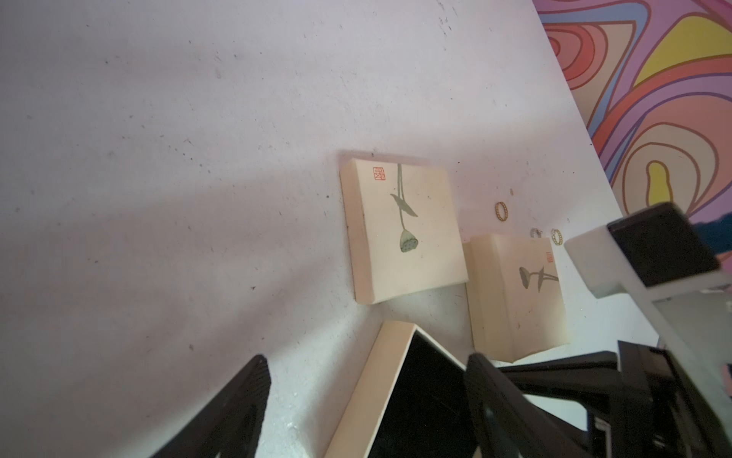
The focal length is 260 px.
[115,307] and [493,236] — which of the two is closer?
[115,307]

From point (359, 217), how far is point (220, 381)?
109mm

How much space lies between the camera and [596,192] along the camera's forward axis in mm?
422

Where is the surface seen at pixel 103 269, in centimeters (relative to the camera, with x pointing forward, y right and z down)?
(11.2, -11.6, 1.8)

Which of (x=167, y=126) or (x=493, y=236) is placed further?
(x=493, y=236)

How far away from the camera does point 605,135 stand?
492 mm

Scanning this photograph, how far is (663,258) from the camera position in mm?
115

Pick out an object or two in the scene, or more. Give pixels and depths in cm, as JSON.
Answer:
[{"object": "table", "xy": [158, 158], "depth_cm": 13.1}]

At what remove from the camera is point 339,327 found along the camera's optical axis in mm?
160

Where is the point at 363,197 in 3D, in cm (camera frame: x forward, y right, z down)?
(16.3, -0.2, -1.6)

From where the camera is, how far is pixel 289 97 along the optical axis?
0.579 feet

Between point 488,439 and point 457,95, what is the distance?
286 mm

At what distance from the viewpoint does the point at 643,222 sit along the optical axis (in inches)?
4.73

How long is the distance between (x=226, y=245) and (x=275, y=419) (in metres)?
0.089

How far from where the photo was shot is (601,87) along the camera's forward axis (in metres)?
0.477

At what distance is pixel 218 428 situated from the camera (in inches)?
2.56

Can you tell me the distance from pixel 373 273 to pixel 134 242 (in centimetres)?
12.1

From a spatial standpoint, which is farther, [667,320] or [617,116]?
[617,116]
